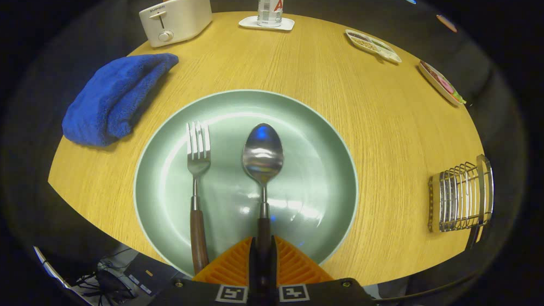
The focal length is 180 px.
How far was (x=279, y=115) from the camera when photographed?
182 mm

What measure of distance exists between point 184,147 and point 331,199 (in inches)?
6.15

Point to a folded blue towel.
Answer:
[114,100]

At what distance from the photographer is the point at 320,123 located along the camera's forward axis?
0.168 meters

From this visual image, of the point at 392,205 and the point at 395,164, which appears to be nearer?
the point at 392,205

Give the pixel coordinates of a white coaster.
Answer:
(284, 25)

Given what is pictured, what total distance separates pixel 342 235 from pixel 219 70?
0.921 feet

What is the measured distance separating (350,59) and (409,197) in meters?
0.308

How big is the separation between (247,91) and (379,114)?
193mm

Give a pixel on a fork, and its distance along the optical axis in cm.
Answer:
(199, 161), 15.5 cm

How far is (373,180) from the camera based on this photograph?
0.178m

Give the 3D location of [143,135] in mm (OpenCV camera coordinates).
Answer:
(-157, -28, 171)

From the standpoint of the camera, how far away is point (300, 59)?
257 millimetres

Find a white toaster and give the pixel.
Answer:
(176,18)

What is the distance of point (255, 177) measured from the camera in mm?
154

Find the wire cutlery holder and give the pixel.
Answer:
(459, 196)

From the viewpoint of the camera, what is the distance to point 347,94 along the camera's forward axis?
0.232m

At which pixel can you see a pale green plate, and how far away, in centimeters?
[315,146], 17.5 centimeters

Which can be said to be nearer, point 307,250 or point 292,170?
point 307,250

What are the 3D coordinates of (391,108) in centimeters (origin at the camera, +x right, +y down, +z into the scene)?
(19.8, -8.9, 23.2)

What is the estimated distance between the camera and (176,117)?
0.506 feet

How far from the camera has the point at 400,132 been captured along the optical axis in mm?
213

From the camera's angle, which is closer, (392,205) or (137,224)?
(137,224)
